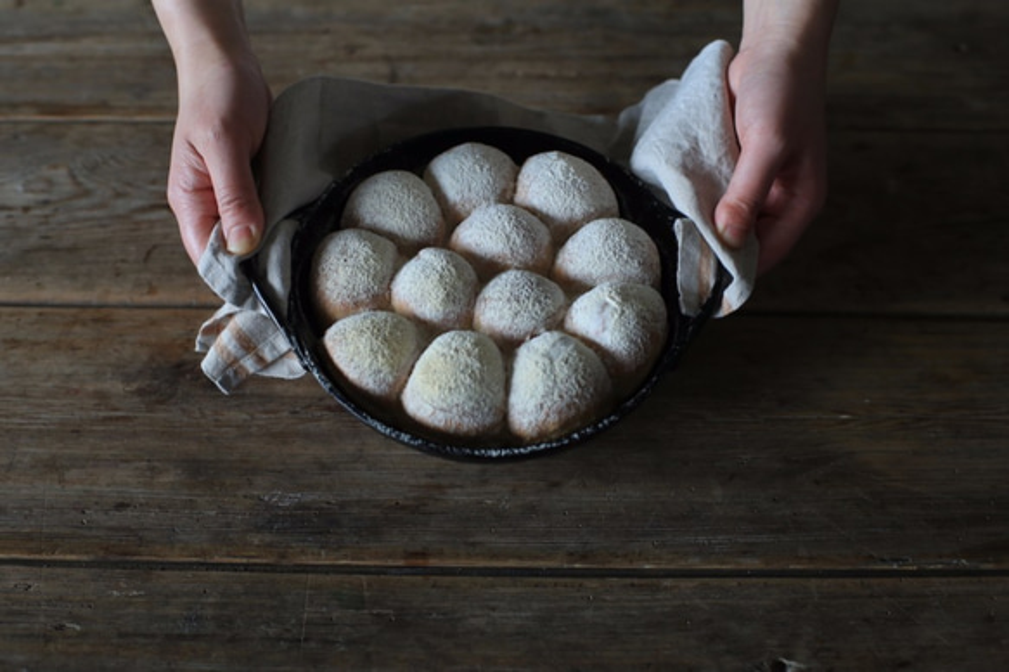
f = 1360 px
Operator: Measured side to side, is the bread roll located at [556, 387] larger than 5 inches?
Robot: nope
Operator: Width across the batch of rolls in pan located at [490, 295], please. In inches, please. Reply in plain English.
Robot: I'd estimate 9.6 inches.
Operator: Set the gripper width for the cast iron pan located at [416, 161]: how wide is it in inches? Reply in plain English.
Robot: I'd estimate 9.3 inches.
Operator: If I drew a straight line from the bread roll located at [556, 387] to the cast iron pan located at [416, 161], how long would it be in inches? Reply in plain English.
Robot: They're about 9.5 inches apart.
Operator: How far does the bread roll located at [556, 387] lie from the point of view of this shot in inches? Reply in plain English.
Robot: 34.6 inches from the camera.
